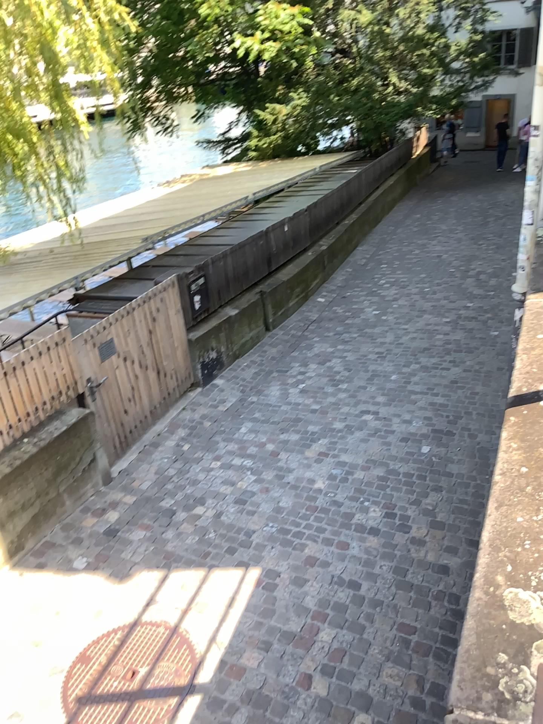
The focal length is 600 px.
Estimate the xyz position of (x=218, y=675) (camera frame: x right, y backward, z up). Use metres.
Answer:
(-0.28, -3.12, -1.64)

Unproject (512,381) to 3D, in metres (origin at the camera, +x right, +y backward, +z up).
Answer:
(0.94, -2.35, -0.09)

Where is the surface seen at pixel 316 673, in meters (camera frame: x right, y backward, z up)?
(0.23, -3.10, -1.61)

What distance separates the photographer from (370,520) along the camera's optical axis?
4.17m

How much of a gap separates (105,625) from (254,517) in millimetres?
1246

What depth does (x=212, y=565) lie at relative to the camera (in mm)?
3926

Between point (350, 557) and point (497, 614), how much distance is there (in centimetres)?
246

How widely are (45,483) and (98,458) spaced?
24.4 inches

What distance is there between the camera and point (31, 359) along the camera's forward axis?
13.5 feet

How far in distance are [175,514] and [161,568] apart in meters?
0.54

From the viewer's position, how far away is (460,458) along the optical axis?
470 cm

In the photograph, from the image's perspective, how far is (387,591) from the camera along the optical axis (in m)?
3.56

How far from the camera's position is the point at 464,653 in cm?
143

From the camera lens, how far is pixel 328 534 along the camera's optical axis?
409cm

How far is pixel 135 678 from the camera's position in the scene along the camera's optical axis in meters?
3.15

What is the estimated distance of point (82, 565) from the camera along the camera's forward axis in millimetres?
4000

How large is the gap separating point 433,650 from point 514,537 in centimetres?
180
